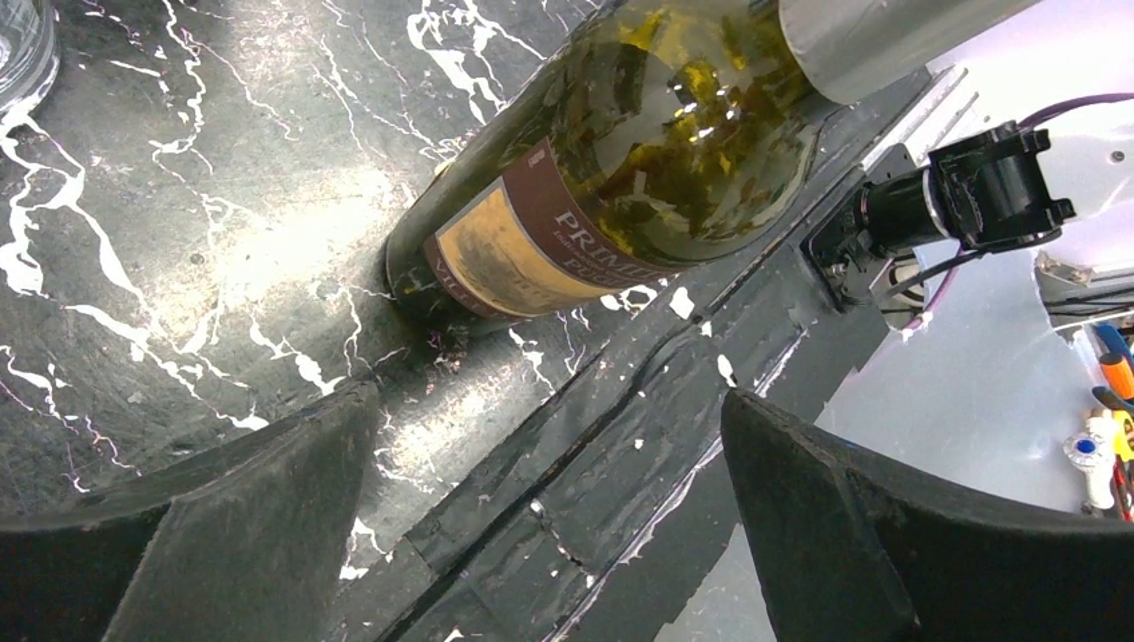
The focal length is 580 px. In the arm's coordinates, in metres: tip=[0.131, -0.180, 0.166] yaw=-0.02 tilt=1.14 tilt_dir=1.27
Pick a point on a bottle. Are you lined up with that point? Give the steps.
Bottle: at (631, 173)
Spot straight below the gripper: (387, 412)
Offset right in the picture ~ 0.003 m
Offset up in the picture ~ 0.049 m
Picture right, in the arm's axes = (cos(yaw), sin(yaw)) = (cos(-0.02), sin(-0.02)) = (1.000, -0.020)
Picture up, in the arm's axes = (-sin(yaw), cos(yaw)) = (0.020, 1.000)
Move = offset right * picture right + offset up * picture up = 0.003 * (1.000, -0.020) + 0.049 * (0.020, 1.000) = (0.004, 0.049) m
Target = tip + move = (0.131, -0.180) + (0.004, 0.049) = (0.135, -0.131) m
Length of the move = sqrt(0.004**2 + 0.049**2) = 0.049 m
Lined up (within 0.02 m)? 0.049 >= 0.02, so no
